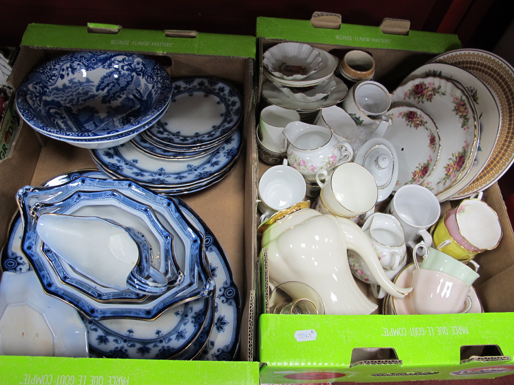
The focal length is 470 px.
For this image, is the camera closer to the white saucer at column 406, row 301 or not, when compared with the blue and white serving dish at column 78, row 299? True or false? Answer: false
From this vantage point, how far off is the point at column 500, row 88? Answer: 83.7 centimetres
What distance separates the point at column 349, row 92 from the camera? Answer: 88.7 centimetres
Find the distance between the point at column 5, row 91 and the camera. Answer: 81.2 centimetres
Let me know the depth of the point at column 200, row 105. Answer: 94.6 centimetres
